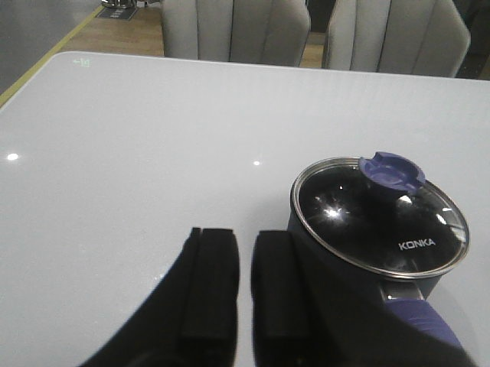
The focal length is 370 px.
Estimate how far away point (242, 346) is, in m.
0.344
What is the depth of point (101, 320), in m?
0.352
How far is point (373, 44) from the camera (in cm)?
132.2
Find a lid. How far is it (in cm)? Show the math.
Location: (373, 210)
Endpoints: (324, 160), (438, 274)
Span in the image = √((438 − 324)² + (274 − 160)²) = 161 px
Real span ≈ 16.8 cm
Depth = focal length × real span ÷ span in the image = 370 × 16.8 ÷ 161 = 38.6 cm
